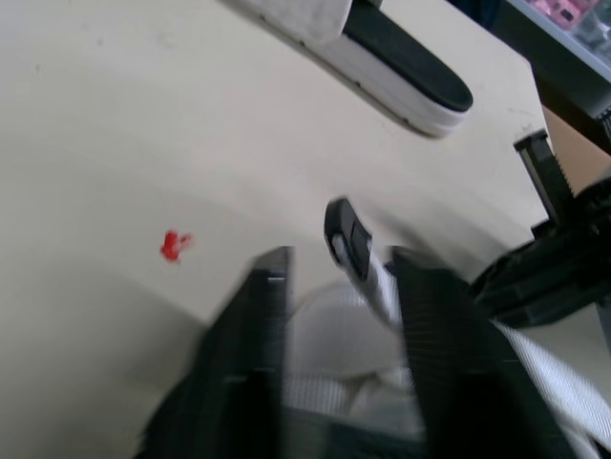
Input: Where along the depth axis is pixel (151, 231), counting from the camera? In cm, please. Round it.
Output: around 15 centimeters
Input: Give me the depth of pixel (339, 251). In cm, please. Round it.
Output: around 9 centimeters
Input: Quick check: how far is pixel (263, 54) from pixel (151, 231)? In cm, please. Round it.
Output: around 16 centimeters
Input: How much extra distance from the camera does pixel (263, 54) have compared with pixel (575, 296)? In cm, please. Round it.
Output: around 9 centimeters
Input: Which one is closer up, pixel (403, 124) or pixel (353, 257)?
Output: pixel (353, 257)
